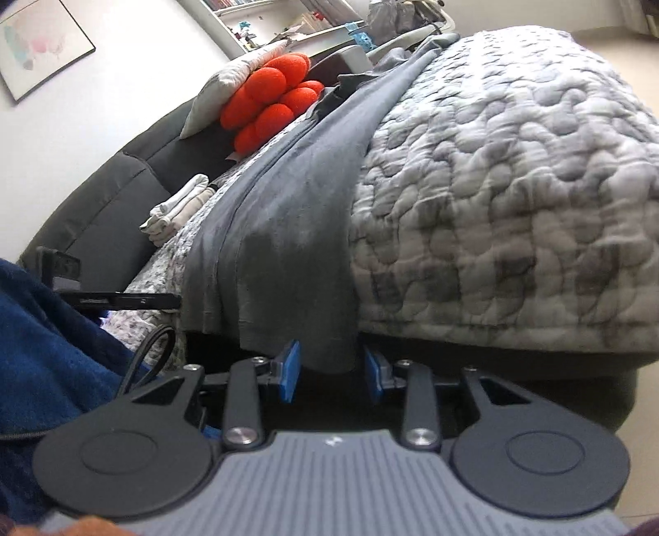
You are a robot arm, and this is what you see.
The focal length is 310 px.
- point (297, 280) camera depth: 19.0 cm
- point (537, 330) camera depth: 9.6 cm
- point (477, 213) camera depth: 11.4 cm
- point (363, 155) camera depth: 18.7 cm
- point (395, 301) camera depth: 14.6 cm
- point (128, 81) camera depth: 102.1 cm
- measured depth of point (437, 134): 14.9 cm
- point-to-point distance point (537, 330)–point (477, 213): 5.3 cm
